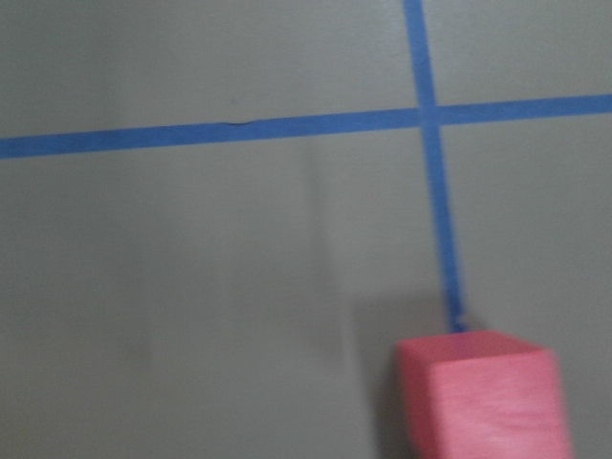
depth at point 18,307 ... 21.0 cm
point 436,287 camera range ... 21.9 cm
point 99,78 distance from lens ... 21.5 cm
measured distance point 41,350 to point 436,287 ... 19.2 cm
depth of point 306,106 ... 22.0 cm
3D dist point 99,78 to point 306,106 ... 10.1 cm
